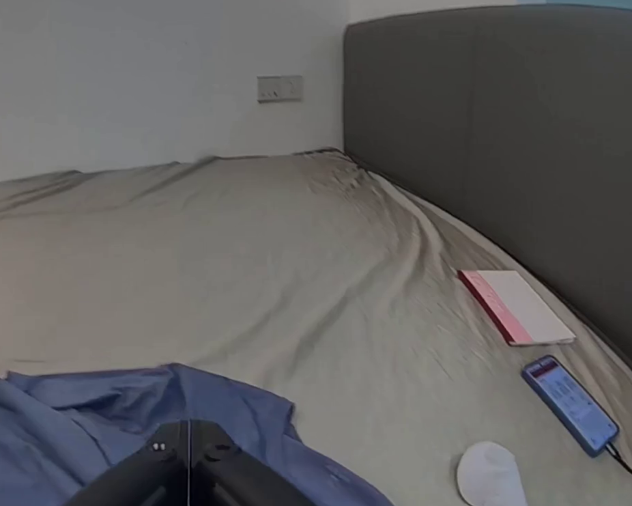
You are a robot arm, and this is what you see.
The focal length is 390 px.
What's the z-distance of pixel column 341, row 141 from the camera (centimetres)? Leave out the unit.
156.2
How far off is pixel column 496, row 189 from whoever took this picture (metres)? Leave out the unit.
0.789
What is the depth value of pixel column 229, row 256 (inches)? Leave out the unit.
28.4
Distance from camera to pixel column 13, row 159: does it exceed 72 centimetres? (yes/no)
yes
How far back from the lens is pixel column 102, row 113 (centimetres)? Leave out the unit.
118.3
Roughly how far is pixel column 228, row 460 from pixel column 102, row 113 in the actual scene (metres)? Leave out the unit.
1.433
